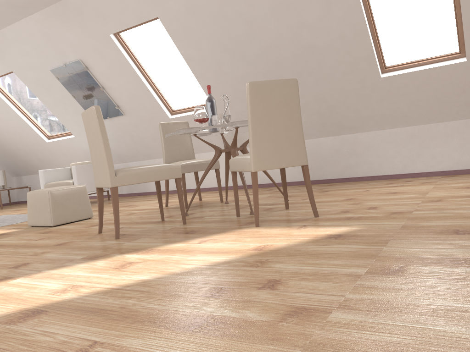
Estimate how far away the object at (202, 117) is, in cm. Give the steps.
Edges: (202, 105), (202, 126)
Actual size: about 17.7 cm
Size in pixels = 126 - 105 = 21 px
Focal length: about 410 px
Depth = focal length * actual size / size in pixels = 410 * 17.7 / 21 = 345.6 cm
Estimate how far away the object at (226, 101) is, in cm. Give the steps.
Edges: (226, 94), (226, 123)
Actual size: about 27.1 cm
Size in pixels = 123 - 94 = 29 px
Depth = focal length * actual size / size in pixels = 410 * 27.1 / 29 = 383.1 cm
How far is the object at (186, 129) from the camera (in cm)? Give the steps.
Edges: (174, 131), (201, 129)
Actual size: about 24.2 cm
Size in pixels = sqrt((201 - 174)^2 + (131 - 129)^2) = 27 px
Depth = focal length * actual size / size in pixels = 410 * 24.2 / 27 = 367.5 cm
